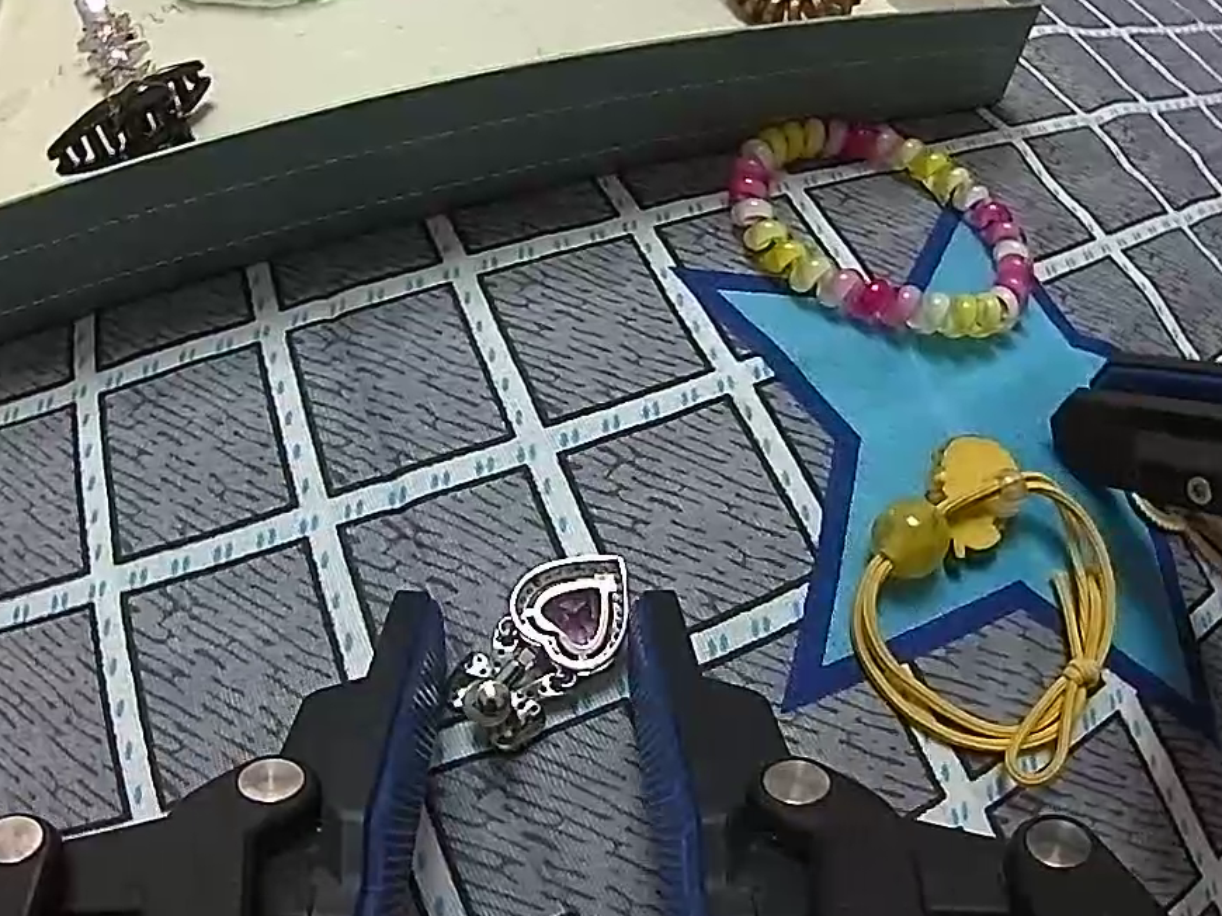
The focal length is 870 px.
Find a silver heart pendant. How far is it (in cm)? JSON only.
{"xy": [549, 651], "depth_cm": 12.4}
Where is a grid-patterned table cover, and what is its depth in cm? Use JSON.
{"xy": [191, 503], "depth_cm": 14.1}
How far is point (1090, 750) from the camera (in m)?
0.117
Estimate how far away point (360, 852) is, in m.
0.072
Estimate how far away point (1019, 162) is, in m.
0.202
